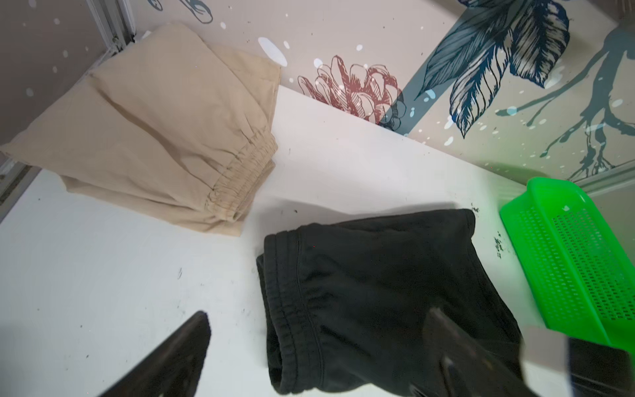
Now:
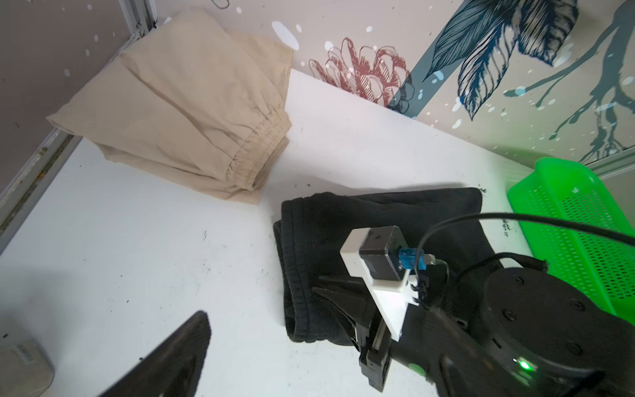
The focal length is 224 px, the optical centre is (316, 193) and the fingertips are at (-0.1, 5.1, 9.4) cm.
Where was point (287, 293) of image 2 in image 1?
[272, 337]
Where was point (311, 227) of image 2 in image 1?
[296, 263]
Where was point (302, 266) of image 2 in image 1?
[288, 307]
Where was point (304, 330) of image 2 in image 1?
[292, 379]
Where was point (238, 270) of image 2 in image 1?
[216, 312]
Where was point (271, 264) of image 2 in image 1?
[253, 302]
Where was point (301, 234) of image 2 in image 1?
[286, 271]
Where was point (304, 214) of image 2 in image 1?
[289, 249]
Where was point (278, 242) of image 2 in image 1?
[261, 278]
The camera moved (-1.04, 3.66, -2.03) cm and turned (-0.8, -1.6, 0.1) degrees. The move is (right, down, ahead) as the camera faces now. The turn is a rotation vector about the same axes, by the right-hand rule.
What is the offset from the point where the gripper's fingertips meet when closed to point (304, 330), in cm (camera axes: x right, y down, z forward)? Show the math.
Match in image 1: (292, 379)
Lens distortion: small
Without the rotation = (292, 379) rotated by (0.8, 1.6, -0.1) degrees = (299, 373)
Shift in y = 373 − 330 = 43 px
Pixels from centre = 373 − 193 = 180 px
Depth = (focal length × move down − pixels from centre × move ahead) ÷ shift = (224 × 3.66 − 180 × (-2.03)) ÷ 43 = (819.84 − (-365.4)) ÷ 43 = 1185.24 ÷ 43 = 27.6 cm
Right of the camera ≈ -1.4 cm
Down from the camera ≈ 15.9 cm
Offset = (right, down, depth) − fingertips = (-1.4, 15.9, 27.6) − (-0.1, 5.1, 9.4) = (-1.3, 10.8, 18.2) cm
If I closed now, would that point be between the fingertips? no
